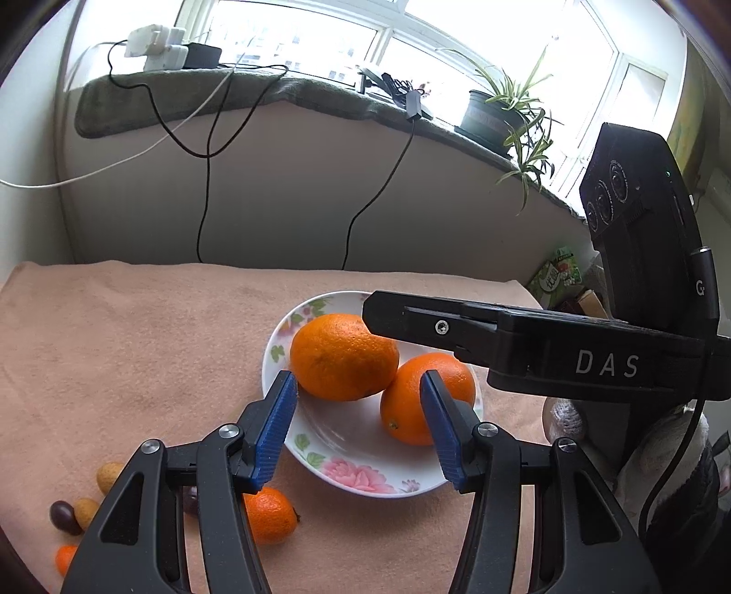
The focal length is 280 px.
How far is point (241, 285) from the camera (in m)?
0.26
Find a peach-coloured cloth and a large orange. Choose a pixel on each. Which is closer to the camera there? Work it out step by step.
Peach-coloured cloth: pixel (163, 337), depth ≈ 18.7 cm
Large orange: pixel (341, 362), depth ≈ 15.8 cm
Depths: 15.8 < 18.7
Closer: large orange
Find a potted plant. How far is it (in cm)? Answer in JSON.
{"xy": [491, 114], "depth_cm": 41.5}
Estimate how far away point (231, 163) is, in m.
0.30
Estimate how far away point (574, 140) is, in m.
1.27
